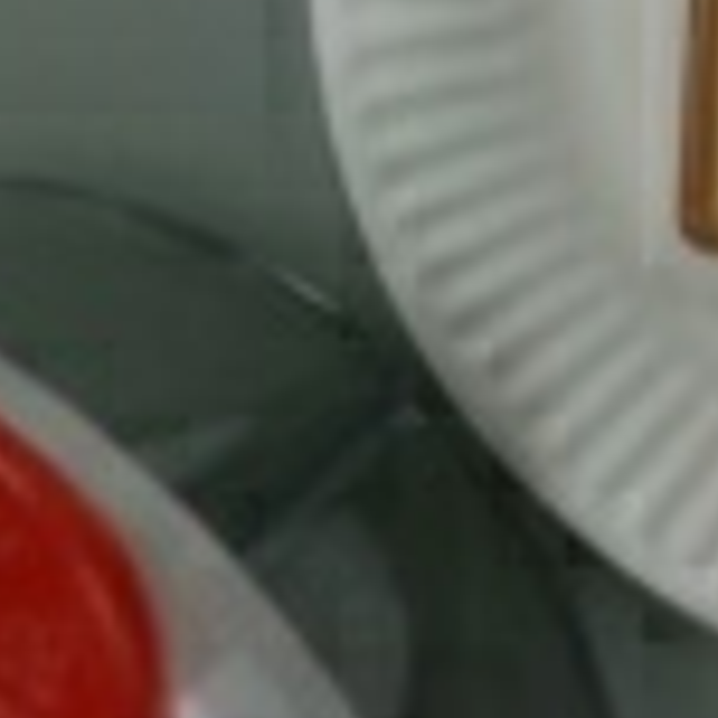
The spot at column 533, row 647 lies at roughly 25.7 centimeters from the camera.
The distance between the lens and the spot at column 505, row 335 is 23.0 centimeters.
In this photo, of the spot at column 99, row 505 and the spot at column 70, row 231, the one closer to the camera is the spot at column 99, row 505.
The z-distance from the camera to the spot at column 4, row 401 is 18.7 centimeters.
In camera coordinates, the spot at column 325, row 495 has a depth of 24.4 centimeters.
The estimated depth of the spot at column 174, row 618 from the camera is 17.6 centimeters.
